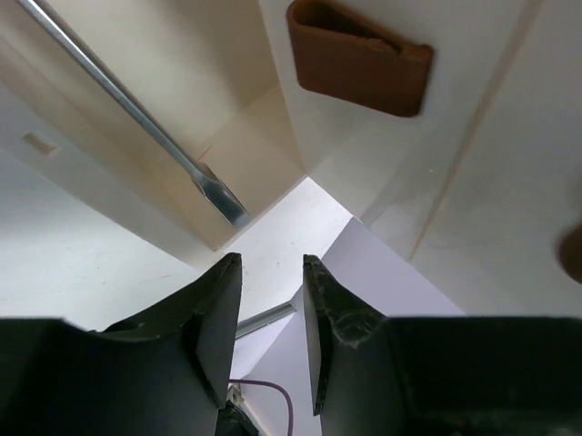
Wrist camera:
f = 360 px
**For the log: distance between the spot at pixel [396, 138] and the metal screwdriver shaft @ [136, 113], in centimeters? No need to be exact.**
Around 9 cm

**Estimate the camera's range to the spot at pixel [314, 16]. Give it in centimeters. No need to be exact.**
Around 8 cm

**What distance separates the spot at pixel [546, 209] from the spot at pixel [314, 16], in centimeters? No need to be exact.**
Around 7 cm

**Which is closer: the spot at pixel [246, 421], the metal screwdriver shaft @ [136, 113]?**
The metal screwdriver shaft @ [136, 113]

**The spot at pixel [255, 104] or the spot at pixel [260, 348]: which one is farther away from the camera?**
The spot at pixel [260, 348]

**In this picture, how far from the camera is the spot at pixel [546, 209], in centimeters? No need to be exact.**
Around 8 cm

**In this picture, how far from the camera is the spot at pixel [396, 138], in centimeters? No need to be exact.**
Around 11 cm

